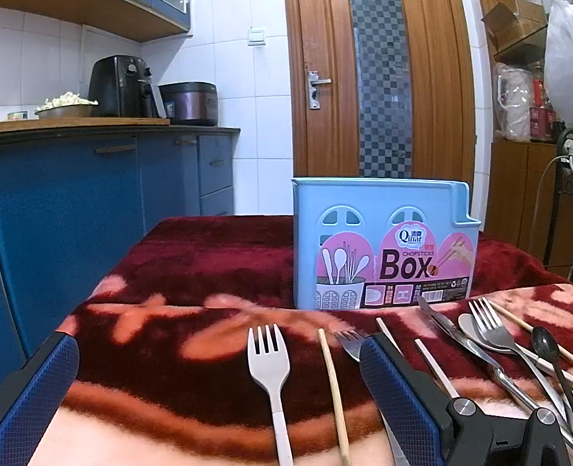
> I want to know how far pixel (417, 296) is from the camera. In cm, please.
28.2 cm, roughly.
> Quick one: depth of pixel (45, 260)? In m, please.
It's about 0.523 m away.
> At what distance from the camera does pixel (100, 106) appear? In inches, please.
About 38.6 in from the camera.
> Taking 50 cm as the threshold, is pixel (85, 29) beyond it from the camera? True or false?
True.
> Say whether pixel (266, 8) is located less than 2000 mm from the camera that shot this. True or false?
True.
